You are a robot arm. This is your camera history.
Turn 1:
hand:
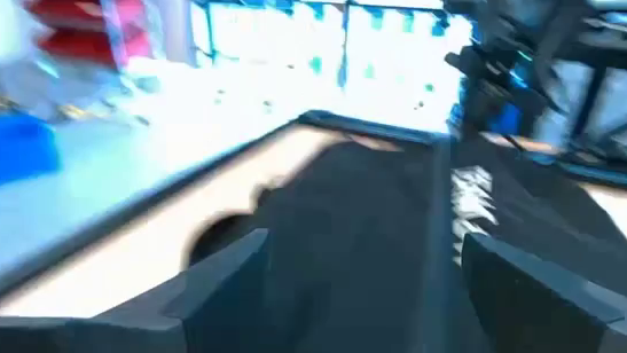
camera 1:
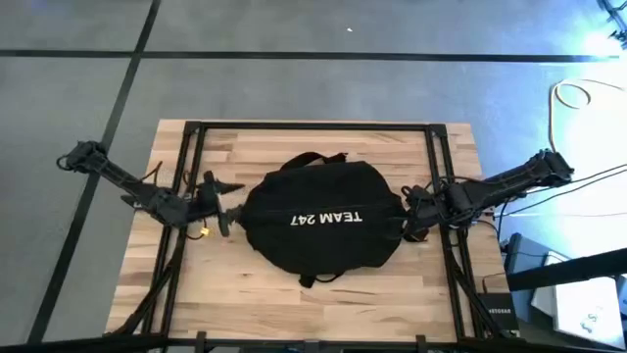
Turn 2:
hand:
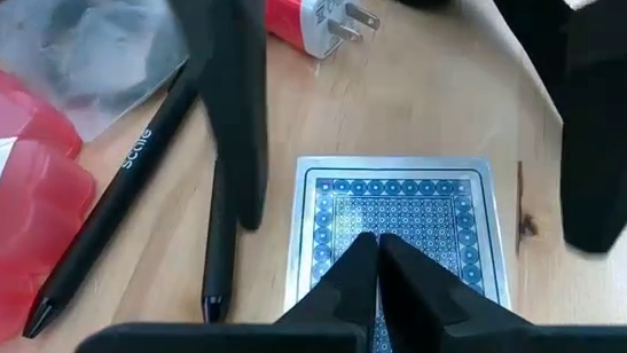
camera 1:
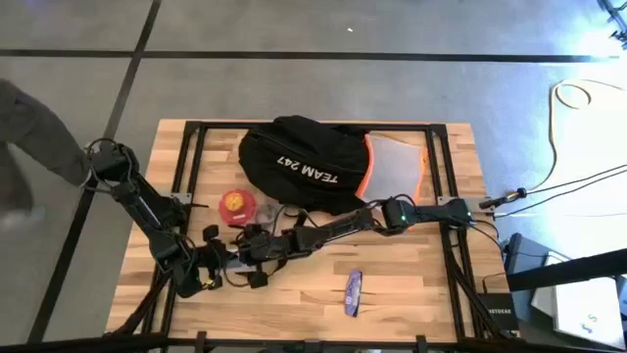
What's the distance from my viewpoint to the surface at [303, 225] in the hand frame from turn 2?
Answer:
Roughly 12.2 cm from the viewpoint.
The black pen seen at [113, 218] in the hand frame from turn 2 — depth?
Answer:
About 13.6 cm.
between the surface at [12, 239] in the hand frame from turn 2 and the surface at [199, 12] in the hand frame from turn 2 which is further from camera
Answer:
The farther one is the surface at [12, 239] in the hand frame from turn 2.
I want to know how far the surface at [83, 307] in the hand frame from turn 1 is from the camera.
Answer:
It's roughly 37.3 cm from the lens.
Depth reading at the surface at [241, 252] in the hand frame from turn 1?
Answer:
Its depth is about 8.9 cm.
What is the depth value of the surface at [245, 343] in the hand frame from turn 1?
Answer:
Approximately 8.8 cm.
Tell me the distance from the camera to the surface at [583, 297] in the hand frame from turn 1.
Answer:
Depth: 6.4 cm.
